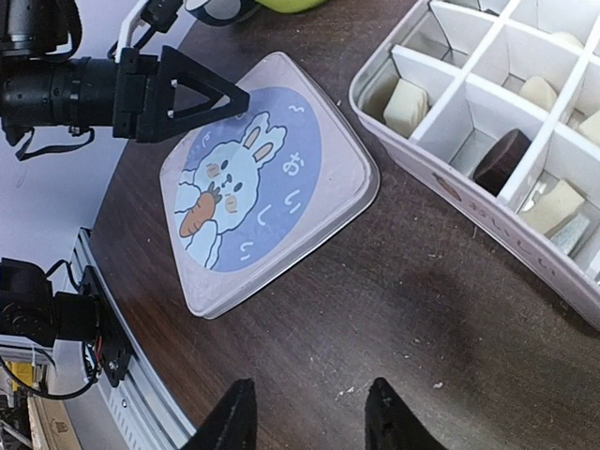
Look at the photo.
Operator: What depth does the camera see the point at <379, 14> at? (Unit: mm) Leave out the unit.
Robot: 223
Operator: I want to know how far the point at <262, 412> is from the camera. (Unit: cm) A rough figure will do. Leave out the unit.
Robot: 19
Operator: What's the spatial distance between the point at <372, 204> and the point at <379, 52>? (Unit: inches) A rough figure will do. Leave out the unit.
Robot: 3
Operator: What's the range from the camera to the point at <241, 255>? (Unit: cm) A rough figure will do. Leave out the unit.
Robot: 23
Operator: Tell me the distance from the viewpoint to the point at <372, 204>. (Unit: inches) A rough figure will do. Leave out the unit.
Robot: 7
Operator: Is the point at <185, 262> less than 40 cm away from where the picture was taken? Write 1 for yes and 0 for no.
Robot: 1
